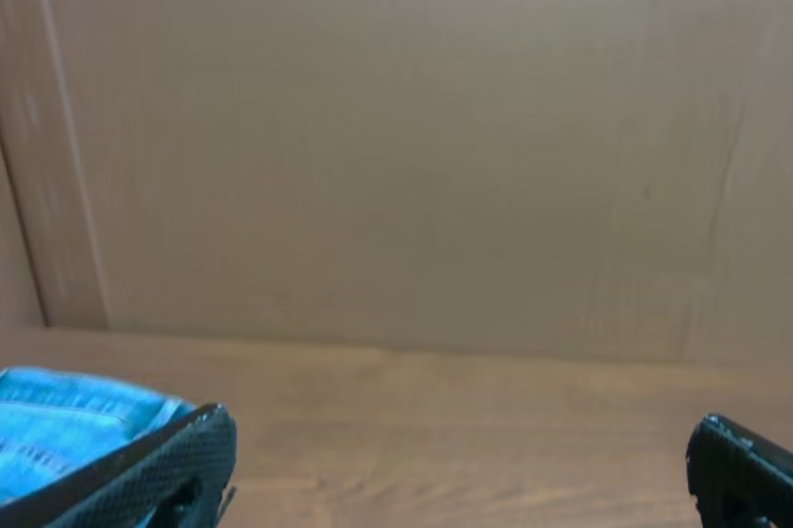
**Question:** What side-to-side motion aligns the claw with the fabric at column 65, row 416? Use inches. Return JSON. Positive means right.
**Answer:** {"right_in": -12.5}

**Question:** Along the tool's pointing axis, how far past the tip is the fabric at column 65, row 416? Use inches. Return JSON.
**Answer:** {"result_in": 8.4}

